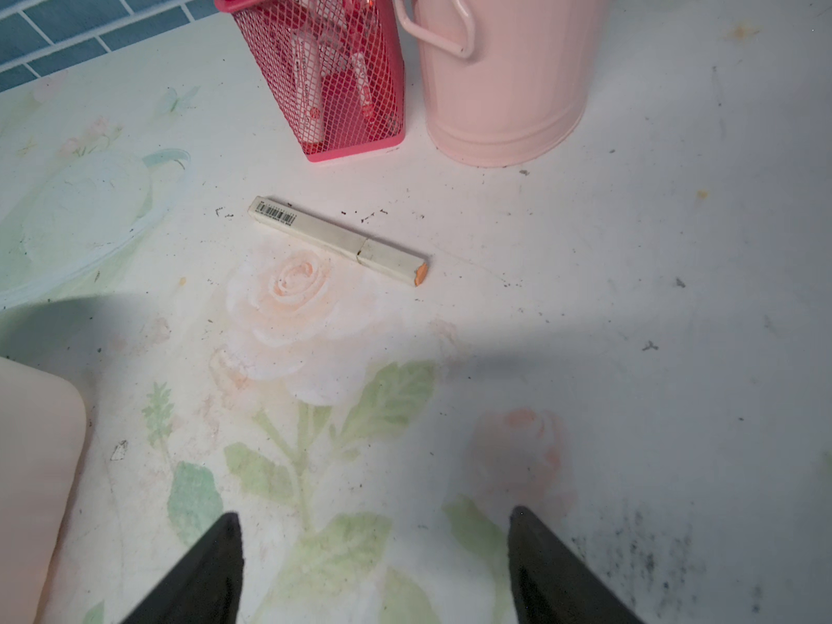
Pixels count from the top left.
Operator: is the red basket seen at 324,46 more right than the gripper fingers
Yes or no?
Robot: No.
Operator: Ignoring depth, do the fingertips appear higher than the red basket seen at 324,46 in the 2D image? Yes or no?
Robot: No.
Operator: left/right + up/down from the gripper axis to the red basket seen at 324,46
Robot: To line the gripper up with the red basket seen at 324,46 in its own frame, it should move 0.024 m to the left and 0.127 m up.
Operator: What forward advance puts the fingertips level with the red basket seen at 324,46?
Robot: That'd be 0.165 m.
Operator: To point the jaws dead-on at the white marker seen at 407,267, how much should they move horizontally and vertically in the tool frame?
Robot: The sideways and vertical offset from the gripper's axis to the white marker seen at 407,267 is 0.022 m to the right and 0.028 m up.
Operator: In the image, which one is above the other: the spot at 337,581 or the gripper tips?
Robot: The gripper tips appear above the spot at 337,581 in the image.
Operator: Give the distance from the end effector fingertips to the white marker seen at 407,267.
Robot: About 0.126 m from the white marker seen at 407,267.
